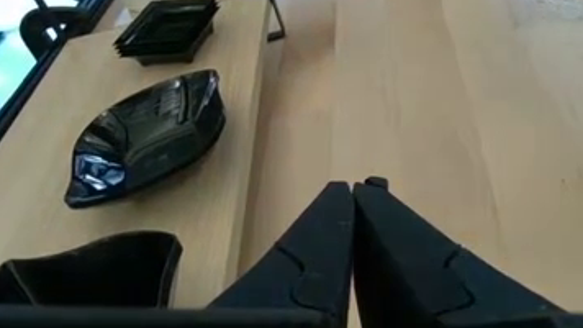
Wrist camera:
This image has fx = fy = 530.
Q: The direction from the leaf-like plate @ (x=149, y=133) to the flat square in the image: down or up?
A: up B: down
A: A
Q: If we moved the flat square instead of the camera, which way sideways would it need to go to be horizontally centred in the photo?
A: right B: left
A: A
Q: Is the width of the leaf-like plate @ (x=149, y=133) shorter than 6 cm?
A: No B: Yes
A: A
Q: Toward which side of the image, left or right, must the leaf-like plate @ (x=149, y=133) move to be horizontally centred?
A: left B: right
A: B
